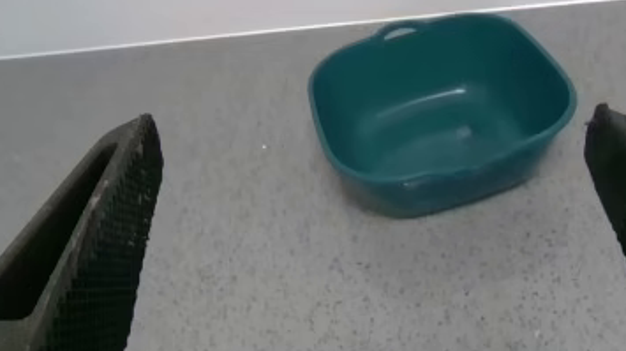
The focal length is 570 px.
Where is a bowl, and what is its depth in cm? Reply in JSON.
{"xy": [441, 99], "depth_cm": 59.5}
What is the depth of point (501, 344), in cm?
39.8
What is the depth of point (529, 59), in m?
0.521
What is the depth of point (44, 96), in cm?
81.6
